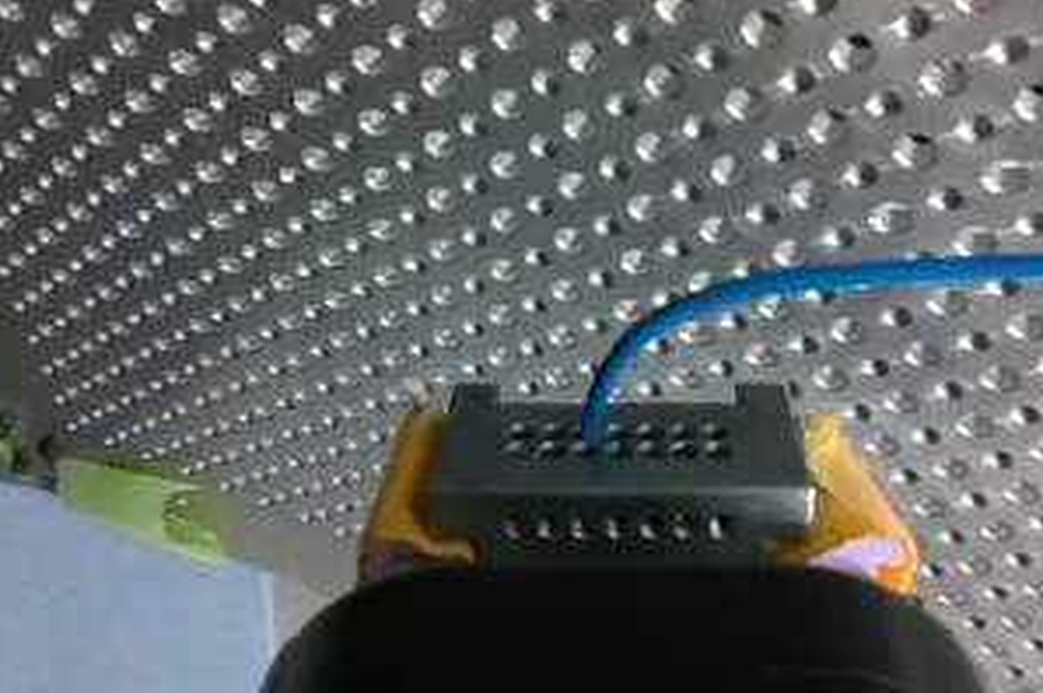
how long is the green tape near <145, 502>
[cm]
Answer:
It's 8.2 centimetres long.
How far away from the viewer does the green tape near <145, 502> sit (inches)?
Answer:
Close to 19.3 inches.
